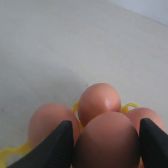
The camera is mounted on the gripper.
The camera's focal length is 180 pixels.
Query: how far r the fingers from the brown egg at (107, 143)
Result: 0.8 in
